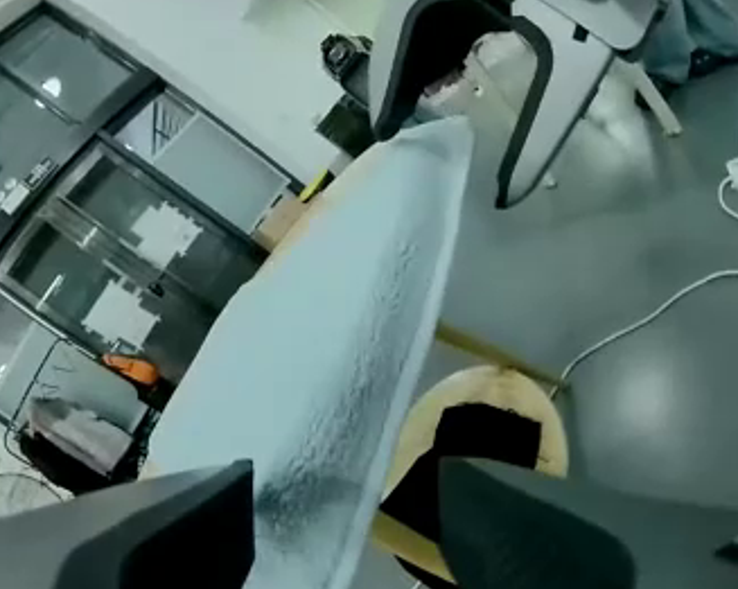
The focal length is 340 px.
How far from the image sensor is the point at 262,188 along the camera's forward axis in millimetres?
3447

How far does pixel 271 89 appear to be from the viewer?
10.720 feet

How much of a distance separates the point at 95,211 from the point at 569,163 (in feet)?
11.45

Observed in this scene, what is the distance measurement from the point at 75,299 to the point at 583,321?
3.41 m

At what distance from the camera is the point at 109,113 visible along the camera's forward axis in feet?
8.34

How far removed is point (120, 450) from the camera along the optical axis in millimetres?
2054

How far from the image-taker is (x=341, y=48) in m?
2.14

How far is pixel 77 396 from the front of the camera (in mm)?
2161

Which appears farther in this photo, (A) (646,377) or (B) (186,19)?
(B) (186,19)

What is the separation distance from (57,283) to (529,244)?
3391 mm

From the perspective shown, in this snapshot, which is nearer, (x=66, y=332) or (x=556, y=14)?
(x=556, y=14)

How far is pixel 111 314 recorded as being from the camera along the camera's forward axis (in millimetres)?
2483

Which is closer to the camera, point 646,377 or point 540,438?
point 540,438

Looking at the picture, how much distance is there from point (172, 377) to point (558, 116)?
10.770ft

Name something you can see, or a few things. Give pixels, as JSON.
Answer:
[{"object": "towel", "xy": [346, 323]}]

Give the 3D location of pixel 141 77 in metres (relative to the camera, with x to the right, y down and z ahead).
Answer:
(-2.329, -2.275, 2.731)

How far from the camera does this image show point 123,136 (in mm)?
2667

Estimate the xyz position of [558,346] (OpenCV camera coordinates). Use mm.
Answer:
(502, 136, 838)
